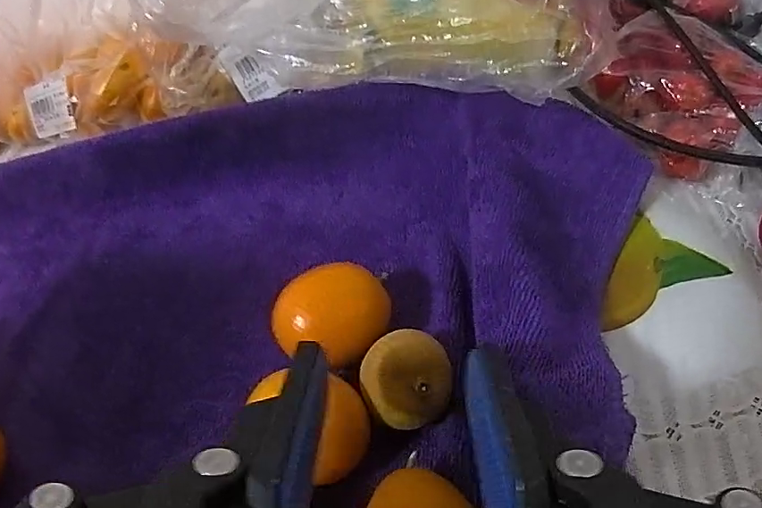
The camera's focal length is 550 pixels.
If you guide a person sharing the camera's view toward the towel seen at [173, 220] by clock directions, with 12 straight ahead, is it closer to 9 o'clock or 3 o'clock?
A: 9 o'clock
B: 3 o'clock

A

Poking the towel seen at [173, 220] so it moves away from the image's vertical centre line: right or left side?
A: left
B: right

B

